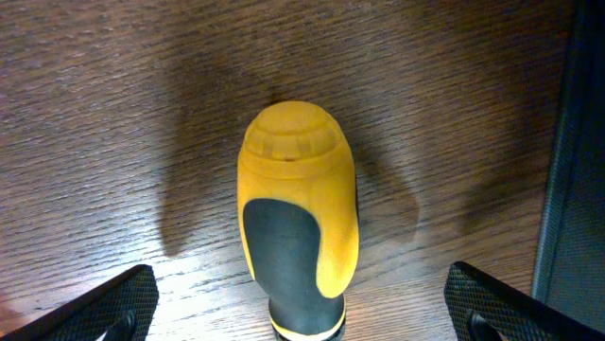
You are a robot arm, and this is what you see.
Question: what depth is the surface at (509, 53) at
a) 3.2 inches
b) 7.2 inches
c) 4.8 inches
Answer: a

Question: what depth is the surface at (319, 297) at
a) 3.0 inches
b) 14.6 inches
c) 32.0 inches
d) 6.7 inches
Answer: a

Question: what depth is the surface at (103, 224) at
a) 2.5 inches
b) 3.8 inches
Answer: b

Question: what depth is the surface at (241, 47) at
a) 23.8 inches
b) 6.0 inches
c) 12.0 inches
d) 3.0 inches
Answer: d

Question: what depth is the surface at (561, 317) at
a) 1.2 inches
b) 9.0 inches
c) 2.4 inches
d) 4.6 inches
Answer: c

